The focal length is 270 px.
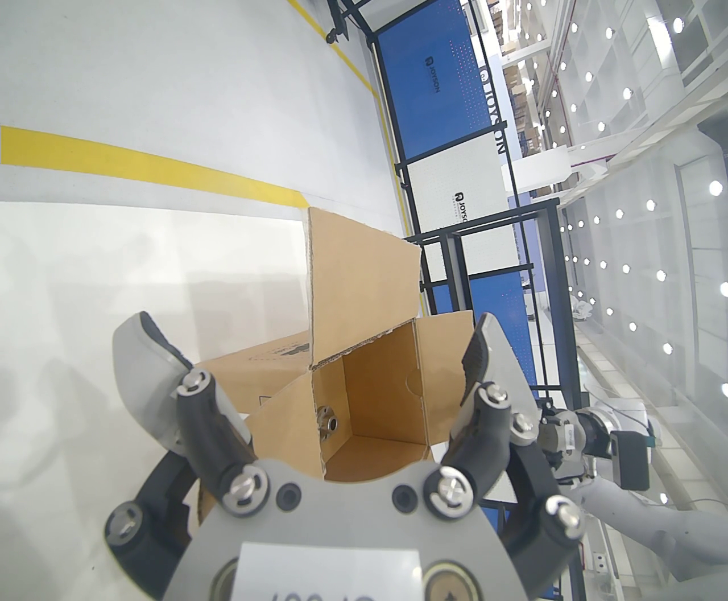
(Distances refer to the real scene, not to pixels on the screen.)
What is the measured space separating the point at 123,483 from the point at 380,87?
3.90 meters

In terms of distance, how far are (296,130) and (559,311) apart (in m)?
1.60

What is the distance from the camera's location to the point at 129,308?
0.25 meters

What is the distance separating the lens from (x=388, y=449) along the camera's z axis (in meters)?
0.47

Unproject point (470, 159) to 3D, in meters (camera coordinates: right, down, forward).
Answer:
(1.227, -1.460, 2.676)

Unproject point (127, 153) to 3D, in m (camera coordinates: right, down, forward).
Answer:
(-0.696, -0.480, 0.814)

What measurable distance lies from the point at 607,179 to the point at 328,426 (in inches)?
221.83

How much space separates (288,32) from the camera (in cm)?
165.7

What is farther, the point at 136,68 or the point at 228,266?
the point at 136,68

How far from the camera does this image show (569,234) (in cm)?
479.7

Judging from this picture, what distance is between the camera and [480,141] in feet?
8.55

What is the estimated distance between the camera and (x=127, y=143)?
81.9cm

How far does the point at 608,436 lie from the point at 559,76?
19.473ft

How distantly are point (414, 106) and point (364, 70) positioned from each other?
634 mm

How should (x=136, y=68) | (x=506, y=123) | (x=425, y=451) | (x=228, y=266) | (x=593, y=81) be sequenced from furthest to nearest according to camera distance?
(x=593, y=81) → (x=506, y=123) → (x=136, y=68) → (x=425, y=451) → (x=228, y=266)

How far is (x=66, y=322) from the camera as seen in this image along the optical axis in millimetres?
205

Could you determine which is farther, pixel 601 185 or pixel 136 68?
pixel 601 185

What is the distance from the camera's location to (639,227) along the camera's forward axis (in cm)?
348.0

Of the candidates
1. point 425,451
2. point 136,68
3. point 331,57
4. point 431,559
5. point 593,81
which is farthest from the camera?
point 593,81

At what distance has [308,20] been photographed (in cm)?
192.2

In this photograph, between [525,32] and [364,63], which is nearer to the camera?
[364,63]

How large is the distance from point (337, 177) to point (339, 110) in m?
0.67

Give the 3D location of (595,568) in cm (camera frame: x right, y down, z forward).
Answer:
(275.6, 292.1, 260.5)
